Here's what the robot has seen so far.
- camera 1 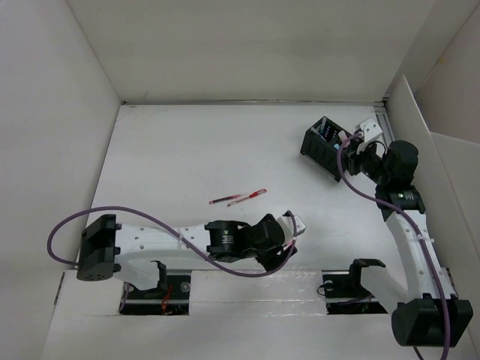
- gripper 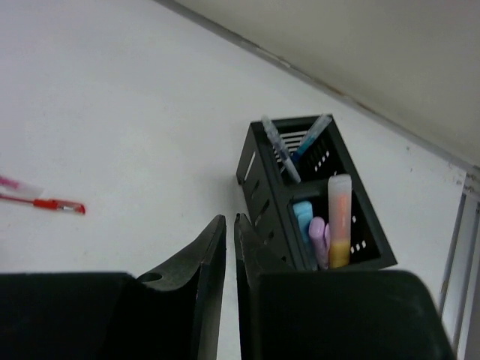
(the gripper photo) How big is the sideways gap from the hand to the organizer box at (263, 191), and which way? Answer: Right 3.0 cm
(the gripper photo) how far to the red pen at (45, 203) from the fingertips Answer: About 34.9 cm
